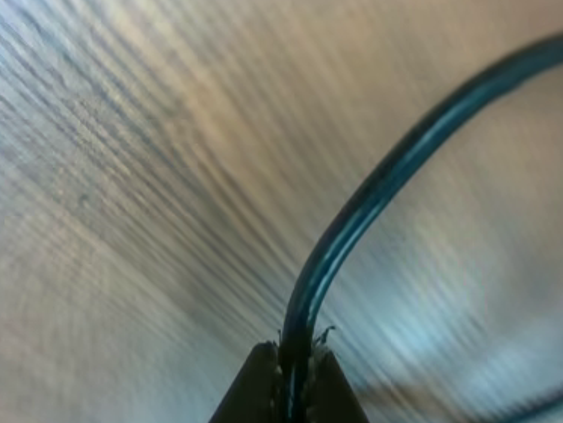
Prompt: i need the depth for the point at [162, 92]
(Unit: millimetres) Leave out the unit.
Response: 98

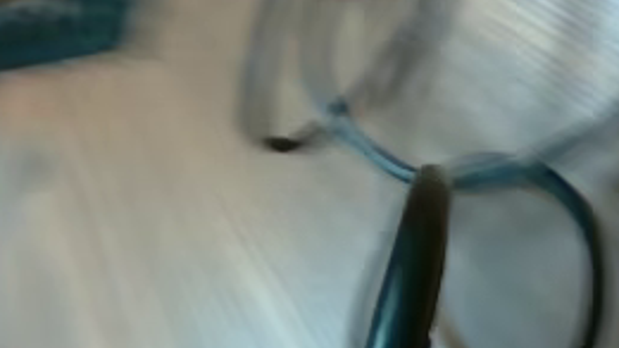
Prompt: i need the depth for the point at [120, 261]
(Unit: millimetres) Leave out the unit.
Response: 426

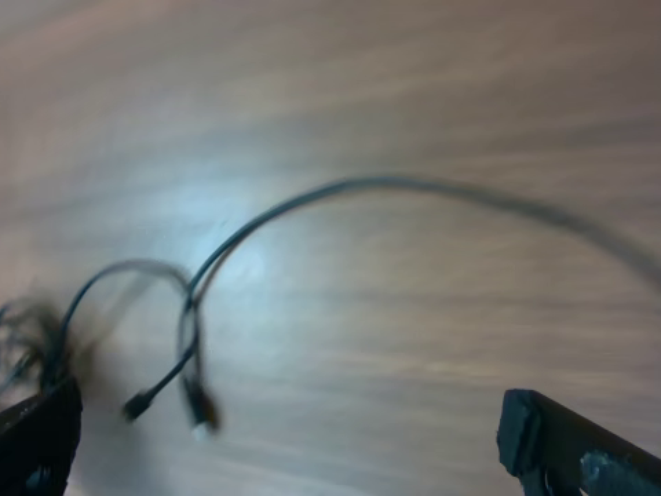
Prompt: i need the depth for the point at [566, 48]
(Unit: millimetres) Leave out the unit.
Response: 297

